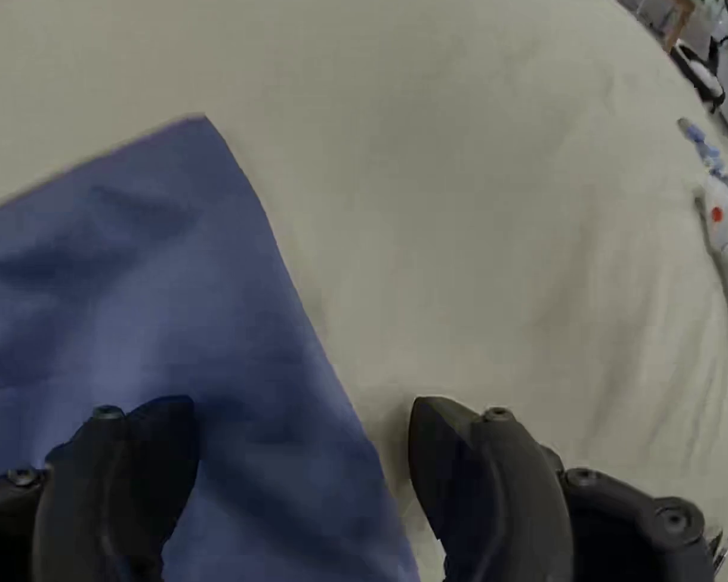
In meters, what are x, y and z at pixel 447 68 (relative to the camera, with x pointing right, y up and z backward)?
(0.062, 0.145, -0.191)

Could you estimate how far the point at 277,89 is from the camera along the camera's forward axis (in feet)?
0.525

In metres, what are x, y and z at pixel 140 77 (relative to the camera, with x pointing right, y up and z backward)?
(-0.125, 0.122, -0.138)

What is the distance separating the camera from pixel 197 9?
15.1cm

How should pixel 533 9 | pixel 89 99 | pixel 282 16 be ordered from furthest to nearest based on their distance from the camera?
pixel 533 9 > pixel 282 16 > pixel 89 99

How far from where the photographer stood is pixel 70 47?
128mm

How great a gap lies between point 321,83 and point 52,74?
188 mm

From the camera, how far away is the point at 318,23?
16.5 cm

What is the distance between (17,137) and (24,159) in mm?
23

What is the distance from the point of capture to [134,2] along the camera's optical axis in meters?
0.142

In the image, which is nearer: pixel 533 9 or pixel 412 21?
pixel 412 21

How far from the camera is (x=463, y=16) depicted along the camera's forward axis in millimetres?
201

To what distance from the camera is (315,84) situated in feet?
0.542

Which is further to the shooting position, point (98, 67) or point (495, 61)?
point (495, 61)

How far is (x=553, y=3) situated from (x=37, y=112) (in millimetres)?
487

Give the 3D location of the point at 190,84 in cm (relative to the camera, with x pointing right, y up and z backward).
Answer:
(-9.3, 11.4, -14.7)

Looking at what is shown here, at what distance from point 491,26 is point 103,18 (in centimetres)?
30.1

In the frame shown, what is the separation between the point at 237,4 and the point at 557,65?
255 millimetres

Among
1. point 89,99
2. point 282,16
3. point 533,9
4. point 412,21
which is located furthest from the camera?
point 533,9

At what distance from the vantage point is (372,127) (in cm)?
17.5

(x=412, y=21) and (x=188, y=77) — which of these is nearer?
(x=188, y=77)

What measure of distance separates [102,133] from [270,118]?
0.317 feet

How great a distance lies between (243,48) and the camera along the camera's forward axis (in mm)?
154
